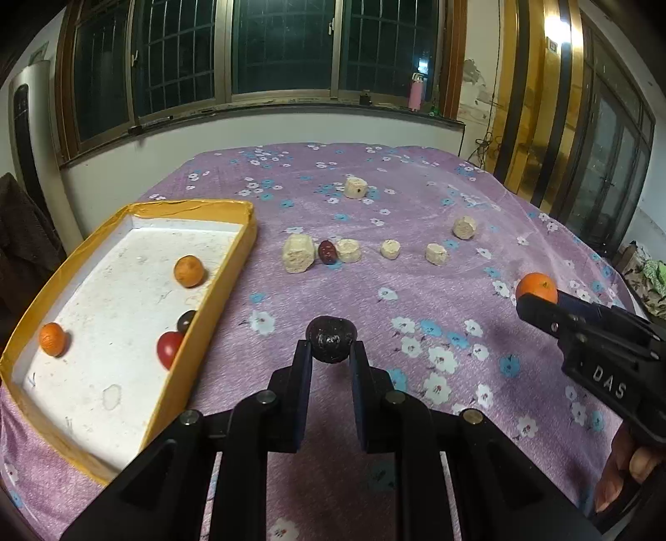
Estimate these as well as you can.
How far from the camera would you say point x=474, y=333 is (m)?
0.203 m
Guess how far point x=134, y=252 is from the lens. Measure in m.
0.259 m
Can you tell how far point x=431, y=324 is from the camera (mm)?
208 mm
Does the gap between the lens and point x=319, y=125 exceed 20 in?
Yes
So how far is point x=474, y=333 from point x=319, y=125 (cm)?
128.4 cm
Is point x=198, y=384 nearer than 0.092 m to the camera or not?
No
